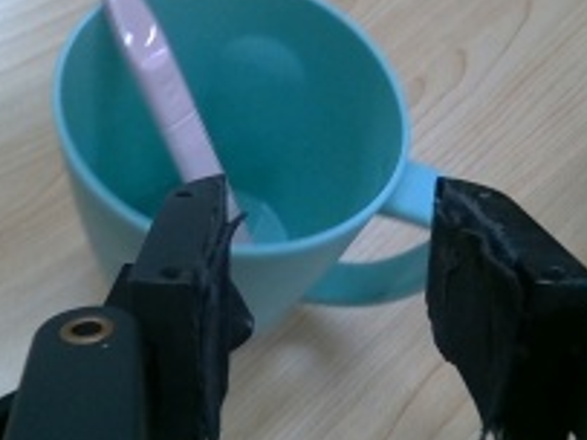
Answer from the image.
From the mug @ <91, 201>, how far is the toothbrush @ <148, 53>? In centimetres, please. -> 4.2cm
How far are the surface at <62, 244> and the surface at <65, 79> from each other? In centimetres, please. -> 10.2cm
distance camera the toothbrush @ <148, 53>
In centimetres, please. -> 15.7cm
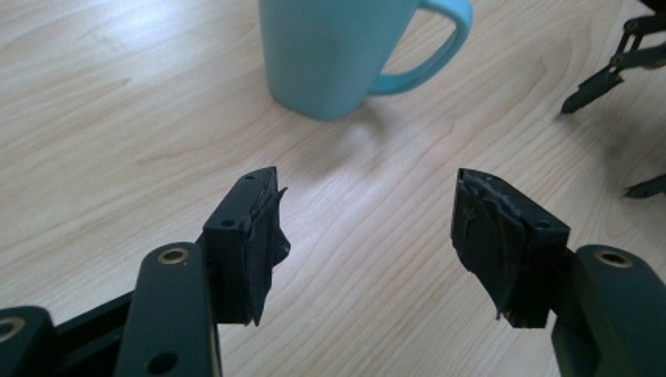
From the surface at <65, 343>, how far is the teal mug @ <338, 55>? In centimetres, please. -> 15.9cm
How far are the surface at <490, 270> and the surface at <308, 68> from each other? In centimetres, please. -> 14.7cm
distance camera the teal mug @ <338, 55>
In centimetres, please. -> 17.7cm
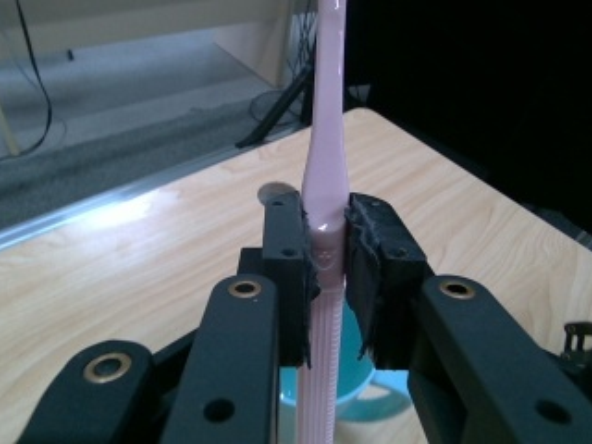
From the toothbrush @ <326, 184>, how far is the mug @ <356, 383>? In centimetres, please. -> 15.8cm
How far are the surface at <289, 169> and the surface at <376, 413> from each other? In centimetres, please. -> 31.2cm
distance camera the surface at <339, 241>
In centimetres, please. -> 9.8cm
